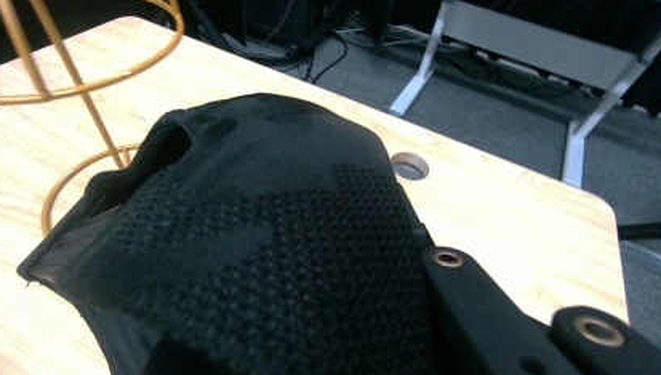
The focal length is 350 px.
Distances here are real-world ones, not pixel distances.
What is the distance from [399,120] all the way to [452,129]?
44.43 inches

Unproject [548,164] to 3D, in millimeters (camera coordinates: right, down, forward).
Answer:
(905, -96, 1441)

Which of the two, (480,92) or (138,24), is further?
(480,92)

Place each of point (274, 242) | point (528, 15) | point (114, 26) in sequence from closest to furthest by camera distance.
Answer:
point (274, 242) < point (114, 26) < point (528, 15)

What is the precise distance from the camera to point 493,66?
194.0cm

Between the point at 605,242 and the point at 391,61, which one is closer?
the point at 605,242

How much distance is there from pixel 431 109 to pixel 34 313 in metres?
1.56

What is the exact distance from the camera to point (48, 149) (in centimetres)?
38.0

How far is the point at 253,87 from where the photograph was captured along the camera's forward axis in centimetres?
50.6

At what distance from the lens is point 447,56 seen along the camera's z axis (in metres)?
1.95

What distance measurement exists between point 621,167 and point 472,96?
0.69 metres

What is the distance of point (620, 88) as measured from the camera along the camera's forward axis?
4.370 ft

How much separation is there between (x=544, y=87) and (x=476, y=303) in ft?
7.18

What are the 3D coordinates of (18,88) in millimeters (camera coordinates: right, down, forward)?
(-395, -125, 436)

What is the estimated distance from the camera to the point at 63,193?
13.54 inches

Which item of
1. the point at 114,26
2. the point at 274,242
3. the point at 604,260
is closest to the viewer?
the point at 274,242

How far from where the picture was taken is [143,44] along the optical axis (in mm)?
545

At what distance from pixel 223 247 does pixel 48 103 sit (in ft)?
1.66

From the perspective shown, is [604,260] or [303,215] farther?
[604,260]

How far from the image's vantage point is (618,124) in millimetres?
1701

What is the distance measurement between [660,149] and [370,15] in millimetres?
1505

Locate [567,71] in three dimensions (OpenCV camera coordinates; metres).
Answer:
(0.967, -0.474, 1.417)

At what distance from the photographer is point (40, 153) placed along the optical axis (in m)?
0.38
